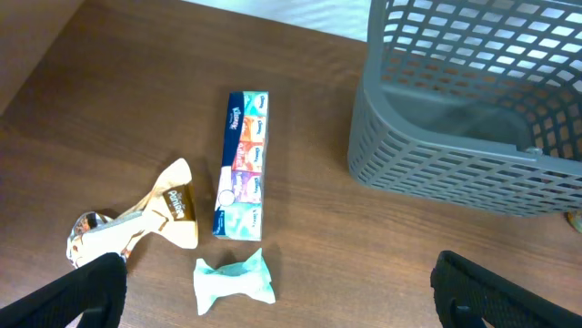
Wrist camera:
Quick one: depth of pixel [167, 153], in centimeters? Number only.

55.3

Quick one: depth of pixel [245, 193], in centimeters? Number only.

47.4

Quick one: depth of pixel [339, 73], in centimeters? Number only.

65.4

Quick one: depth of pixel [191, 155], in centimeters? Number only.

55.5

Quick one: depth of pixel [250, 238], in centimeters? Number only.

45.6

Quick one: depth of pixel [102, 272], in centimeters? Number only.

8.1

